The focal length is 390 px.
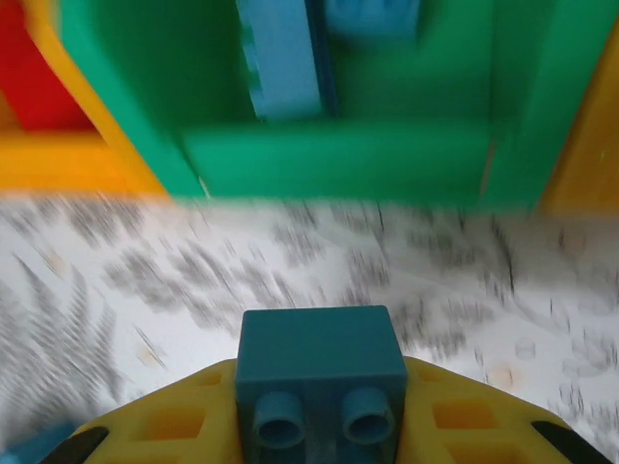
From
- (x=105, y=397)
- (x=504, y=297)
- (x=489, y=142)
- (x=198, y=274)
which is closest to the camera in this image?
(x=489, y=142)

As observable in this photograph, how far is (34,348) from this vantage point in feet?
0.71

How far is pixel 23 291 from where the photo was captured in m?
0.22

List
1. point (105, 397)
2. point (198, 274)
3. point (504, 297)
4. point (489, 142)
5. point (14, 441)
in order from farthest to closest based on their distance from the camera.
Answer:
point (14, 441), point (105, 397), point (198, 274), point (504, 297), point (489, 142)

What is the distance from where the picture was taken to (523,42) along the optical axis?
0.321 ft

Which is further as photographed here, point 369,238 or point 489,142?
point 369,238

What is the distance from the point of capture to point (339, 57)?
0.15 metres

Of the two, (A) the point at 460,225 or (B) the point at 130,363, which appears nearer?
(A) the point at 460,225

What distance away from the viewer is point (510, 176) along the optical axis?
0.10m

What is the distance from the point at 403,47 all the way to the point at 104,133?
0.361 ft

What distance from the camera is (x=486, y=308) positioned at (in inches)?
5.67

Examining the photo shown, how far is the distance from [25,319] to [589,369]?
27.1 centimetres

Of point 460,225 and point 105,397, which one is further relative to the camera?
point 105,397

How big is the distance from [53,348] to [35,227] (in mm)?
67

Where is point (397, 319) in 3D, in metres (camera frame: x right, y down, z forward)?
(0.035, 0.035, 0.154)

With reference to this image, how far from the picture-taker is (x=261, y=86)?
132mm

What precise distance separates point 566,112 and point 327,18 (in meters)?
0.08

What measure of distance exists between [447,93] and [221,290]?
0.12 m

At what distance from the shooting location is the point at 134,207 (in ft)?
0.62

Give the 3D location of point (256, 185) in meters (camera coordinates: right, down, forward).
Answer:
(-0.018, -0.015, 0.129)

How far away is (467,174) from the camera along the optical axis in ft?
0.35

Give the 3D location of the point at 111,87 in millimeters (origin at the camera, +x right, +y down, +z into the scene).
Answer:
(-54, -39, 105)

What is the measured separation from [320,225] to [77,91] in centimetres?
9.5
